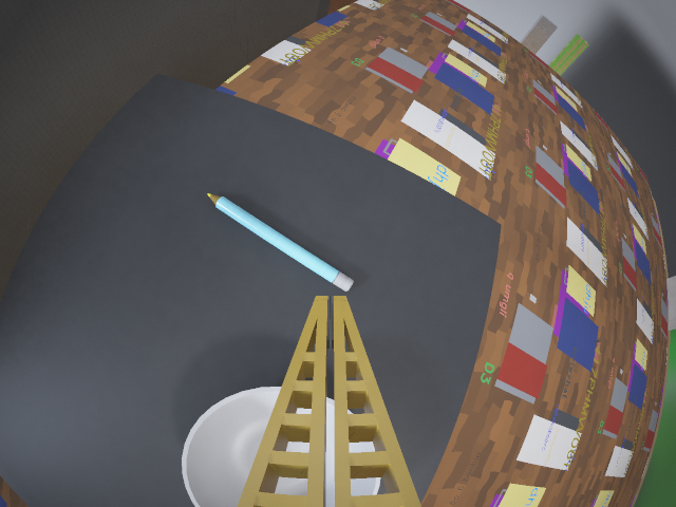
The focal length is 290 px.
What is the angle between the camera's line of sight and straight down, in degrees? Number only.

22

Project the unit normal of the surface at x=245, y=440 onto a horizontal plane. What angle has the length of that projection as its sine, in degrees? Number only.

2

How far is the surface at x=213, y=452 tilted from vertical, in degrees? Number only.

45

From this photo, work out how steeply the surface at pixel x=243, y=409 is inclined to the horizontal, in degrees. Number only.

48

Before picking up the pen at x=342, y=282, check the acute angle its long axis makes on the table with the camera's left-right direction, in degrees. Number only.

30

